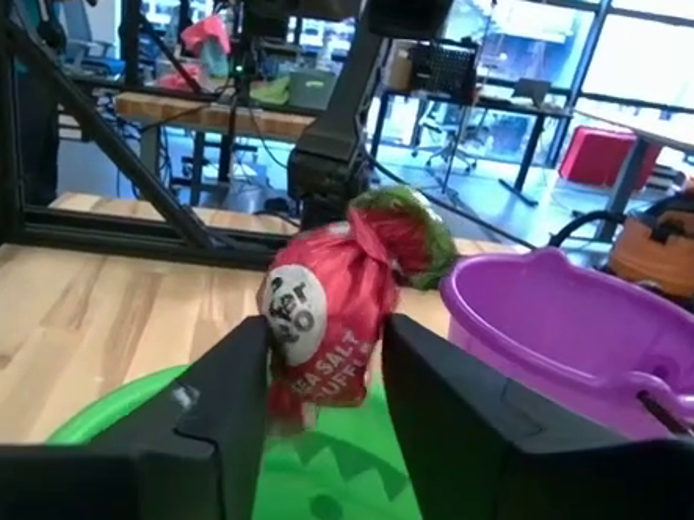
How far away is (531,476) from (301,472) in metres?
0.164

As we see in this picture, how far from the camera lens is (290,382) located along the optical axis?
10.0cm

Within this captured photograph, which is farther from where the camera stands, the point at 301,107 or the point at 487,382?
the point at 301,107

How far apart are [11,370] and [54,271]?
0.165m

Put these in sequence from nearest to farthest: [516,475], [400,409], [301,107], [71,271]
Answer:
[516,475] → [400,409] → [71,271] → [301,107]

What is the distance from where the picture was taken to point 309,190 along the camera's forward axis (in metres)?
0.563

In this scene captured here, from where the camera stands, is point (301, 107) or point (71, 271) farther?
point (301, 107)

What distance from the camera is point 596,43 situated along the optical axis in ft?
14.478

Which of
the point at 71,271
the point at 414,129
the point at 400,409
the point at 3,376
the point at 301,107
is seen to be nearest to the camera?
the point at 400,409

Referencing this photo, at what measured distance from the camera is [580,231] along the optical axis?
3.566 meters

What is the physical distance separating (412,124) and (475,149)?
594 millimetres

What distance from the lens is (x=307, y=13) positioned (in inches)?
9.89

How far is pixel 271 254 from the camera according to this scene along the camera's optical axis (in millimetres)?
588

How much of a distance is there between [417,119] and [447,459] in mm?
4533

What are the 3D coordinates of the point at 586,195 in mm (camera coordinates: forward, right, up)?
(4757, 2102, 576)

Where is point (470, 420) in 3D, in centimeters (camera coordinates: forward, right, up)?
(7.0, 1.6, -2.1)

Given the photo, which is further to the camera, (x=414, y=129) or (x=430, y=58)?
(x=414, y=129)

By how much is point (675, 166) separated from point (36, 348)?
14.225 ft

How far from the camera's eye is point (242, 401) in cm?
7.0

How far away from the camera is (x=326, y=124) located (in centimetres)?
55.0

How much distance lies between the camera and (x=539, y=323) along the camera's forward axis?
1.288ft

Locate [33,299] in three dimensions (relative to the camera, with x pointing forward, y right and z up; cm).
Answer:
(44.5, -29.1, -3.7)

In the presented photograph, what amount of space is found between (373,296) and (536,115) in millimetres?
4613
